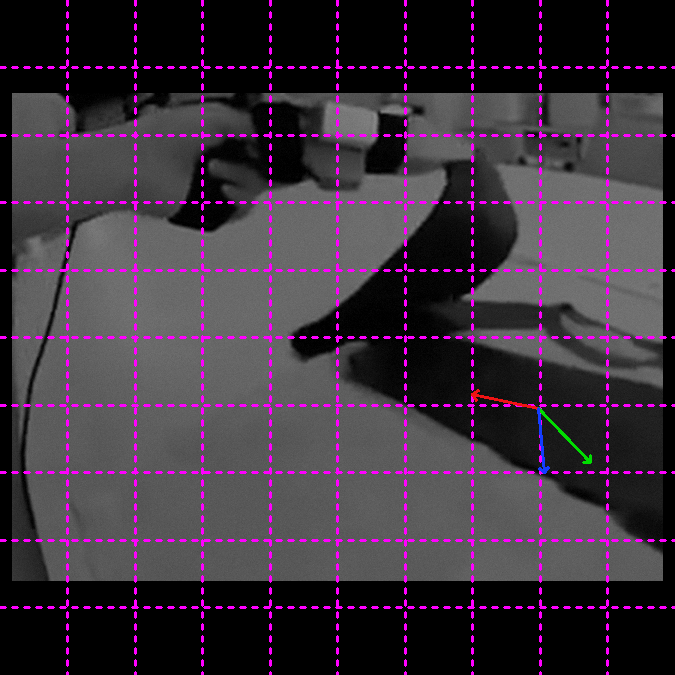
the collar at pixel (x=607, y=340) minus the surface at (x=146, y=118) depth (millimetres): 129
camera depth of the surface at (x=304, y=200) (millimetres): 1065
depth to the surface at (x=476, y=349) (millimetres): 379
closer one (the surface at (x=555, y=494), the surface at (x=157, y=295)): surface at (x=555, y=494)
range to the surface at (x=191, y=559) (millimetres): 244
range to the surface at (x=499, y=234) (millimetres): 264
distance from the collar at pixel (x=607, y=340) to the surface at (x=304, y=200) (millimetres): 829
